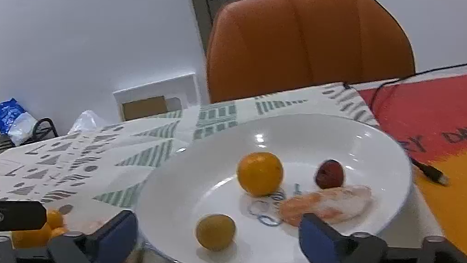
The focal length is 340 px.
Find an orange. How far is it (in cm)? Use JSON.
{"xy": [258, 170], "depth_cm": 27.1}
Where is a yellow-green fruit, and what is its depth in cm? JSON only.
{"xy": [215, 230], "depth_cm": 22.9}
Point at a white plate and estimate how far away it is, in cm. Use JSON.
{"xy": [195, 185], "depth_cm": 30.3}
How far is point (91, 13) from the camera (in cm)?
167.9
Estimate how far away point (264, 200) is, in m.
0.278
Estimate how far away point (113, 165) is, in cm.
41.5
